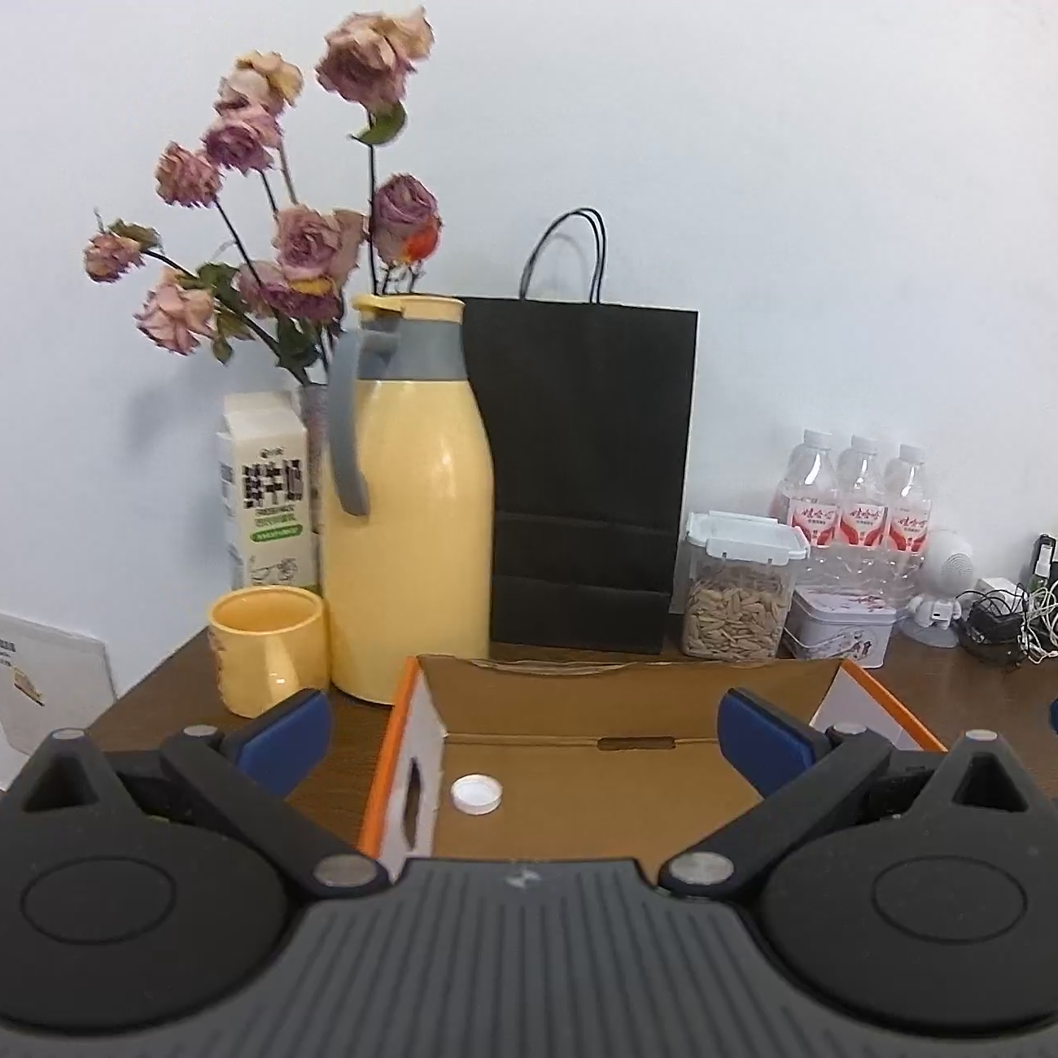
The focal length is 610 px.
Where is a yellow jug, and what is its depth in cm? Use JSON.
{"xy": [409, 468], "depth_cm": 41.6}
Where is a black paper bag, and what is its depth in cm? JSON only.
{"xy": [581, 391], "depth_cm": 53.1}
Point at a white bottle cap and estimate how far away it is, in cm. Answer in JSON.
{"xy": [478, 795], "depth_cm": 35.3}
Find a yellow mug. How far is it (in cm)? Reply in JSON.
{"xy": [278, 648], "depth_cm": 39.2}
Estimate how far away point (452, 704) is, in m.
0.411
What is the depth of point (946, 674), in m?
0.530
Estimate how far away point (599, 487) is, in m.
0.549
